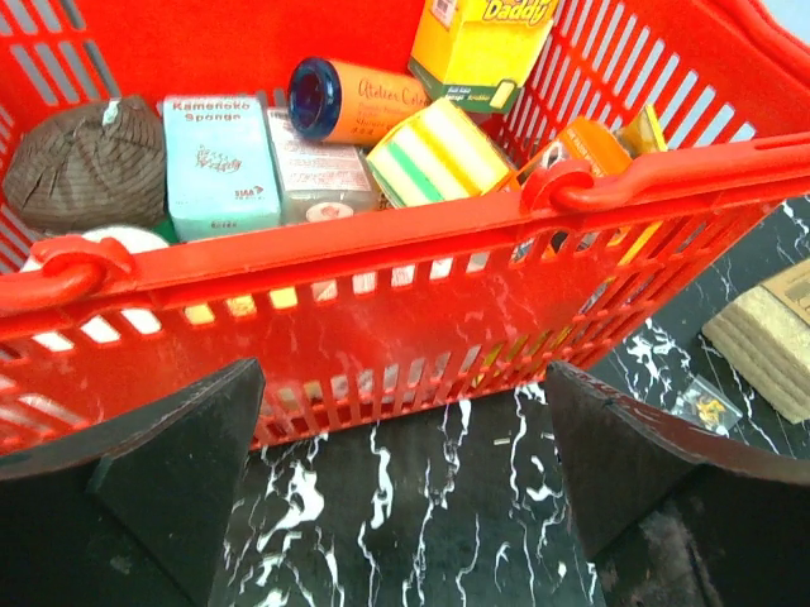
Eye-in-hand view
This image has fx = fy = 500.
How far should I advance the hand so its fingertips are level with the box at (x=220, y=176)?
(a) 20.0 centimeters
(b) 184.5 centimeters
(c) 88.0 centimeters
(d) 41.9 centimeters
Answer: (a) 20.0 centimeters
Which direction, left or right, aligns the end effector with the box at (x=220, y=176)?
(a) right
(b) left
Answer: (b) left
